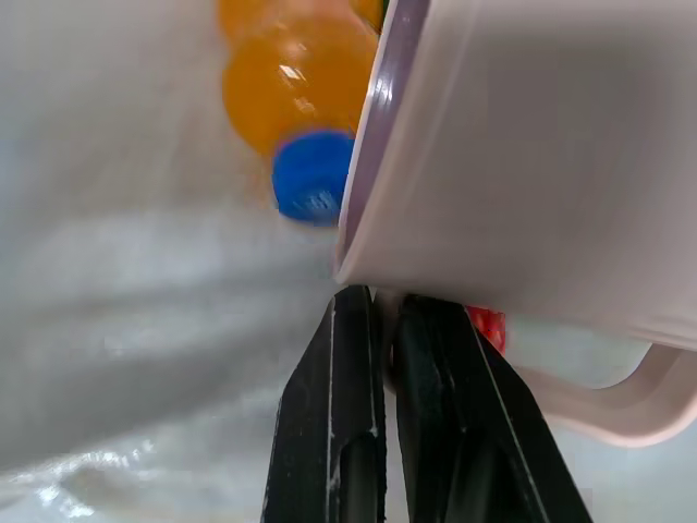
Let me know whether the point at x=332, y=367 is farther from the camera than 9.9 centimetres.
nope
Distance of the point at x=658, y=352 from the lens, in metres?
0.09 metres
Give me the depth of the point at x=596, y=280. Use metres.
0.06 metres
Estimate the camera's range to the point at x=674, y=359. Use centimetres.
8 centimetres
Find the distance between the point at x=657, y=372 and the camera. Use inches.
3 inches
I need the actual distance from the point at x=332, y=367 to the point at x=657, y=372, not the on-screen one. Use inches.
3 inches
